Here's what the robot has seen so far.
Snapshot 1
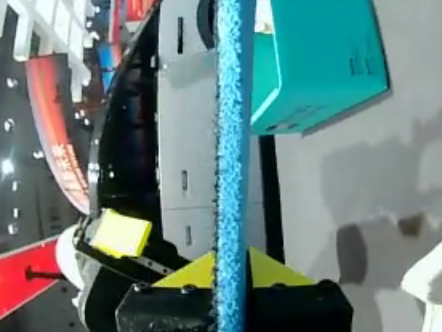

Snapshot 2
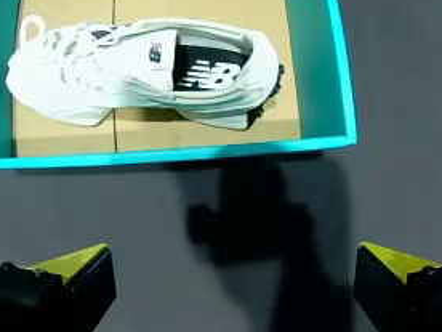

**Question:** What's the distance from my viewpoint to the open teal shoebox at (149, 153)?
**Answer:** Looks like 0.24 meters.

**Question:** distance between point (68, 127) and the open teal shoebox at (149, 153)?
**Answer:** About 0.19 meters apart.

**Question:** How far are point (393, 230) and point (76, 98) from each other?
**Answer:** Estimated: 0.39 meters.

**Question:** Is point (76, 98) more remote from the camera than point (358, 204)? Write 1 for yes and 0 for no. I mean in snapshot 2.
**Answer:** 0

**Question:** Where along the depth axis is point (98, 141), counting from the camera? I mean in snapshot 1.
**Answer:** That's 2.59 meters.

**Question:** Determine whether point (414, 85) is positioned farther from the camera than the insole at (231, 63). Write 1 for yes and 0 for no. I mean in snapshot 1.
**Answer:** 1

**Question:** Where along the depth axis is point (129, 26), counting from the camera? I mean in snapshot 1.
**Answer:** Roughly 6.41 meters from the viewpoint.

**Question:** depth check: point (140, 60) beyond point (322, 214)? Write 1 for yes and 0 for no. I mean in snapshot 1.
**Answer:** 1

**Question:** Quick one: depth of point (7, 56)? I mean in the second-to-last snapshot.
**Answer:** Roughly 5.43 meters from the viewpoint.

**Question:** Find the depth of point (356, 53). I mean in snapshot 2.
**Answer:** Roughly 0.38 meters from the viewpoint.

